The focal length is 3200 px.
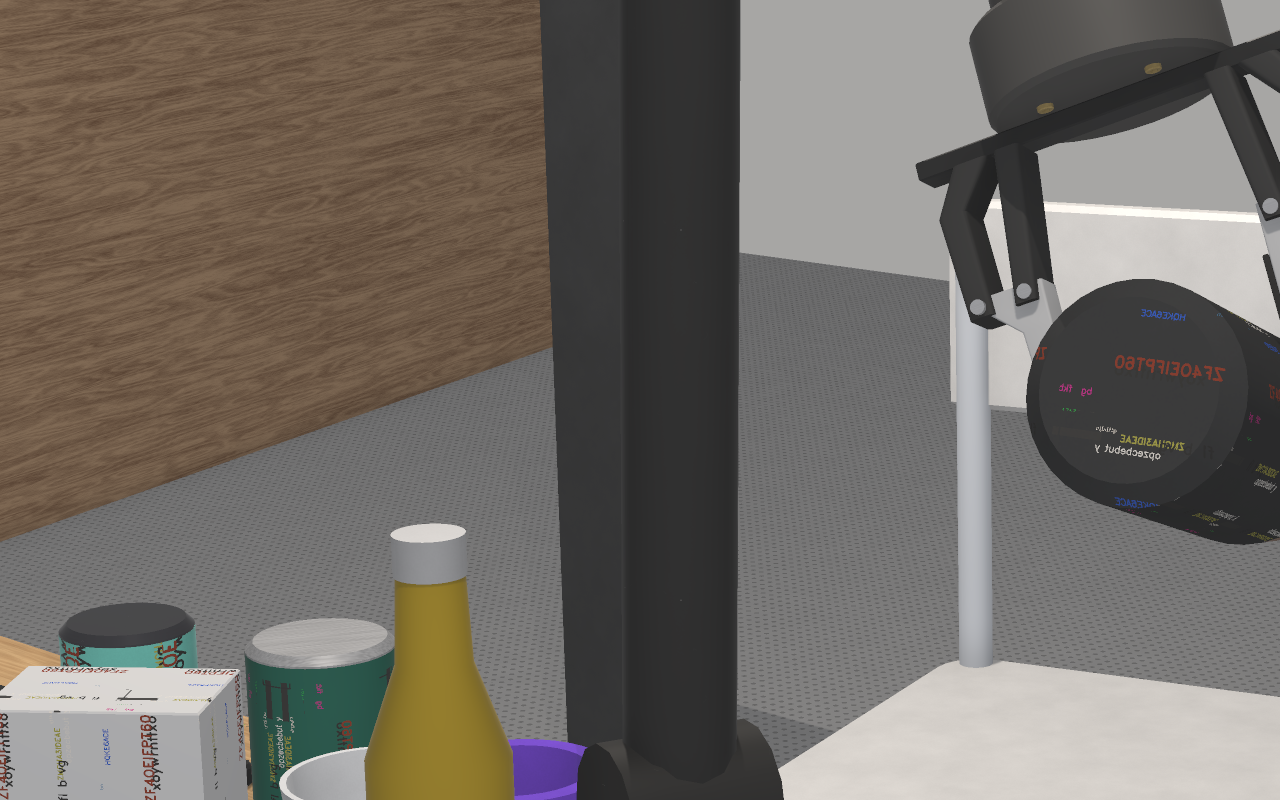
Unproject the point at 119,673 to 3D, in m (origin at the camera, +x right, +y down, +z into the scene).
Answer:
(-0.217, 0.114, 1.333)

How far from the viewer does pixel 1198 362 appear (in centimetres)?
85.2

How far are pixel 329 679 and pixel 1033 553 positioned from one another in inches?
130.53

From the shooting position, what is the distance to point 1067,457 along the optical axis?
2.838 feet

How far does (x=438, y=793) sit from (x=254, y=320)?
4.339 meters

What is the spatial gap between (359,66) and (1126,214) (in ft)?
11.118

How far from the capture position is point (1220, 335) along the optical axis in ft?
2.798

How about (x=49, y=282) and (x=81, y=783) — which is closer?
(x=81, y=783)

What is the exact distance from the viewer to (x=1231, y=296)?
2.495 meters

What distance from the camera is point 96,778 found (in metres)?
1.289

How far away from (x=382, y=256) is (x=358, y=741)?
4.368m

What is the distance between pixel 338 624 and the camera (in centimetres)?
158.4

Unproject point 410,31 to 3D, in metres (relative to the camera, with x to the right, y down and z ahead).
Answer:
(-0.423, -0.679, 5.896)

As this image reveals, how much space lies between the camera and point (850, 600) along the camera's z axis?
4545 millimetres

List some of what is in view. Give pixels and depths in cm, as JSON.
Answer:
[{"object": "jar", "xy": [1162, 410], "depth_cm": 85.4}]

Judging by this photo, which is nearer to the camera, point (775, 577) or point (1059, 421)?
point (1059, 421)

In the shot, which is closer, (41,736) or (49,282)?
(41,736)

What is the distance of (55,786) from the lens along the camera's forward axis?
1.292m
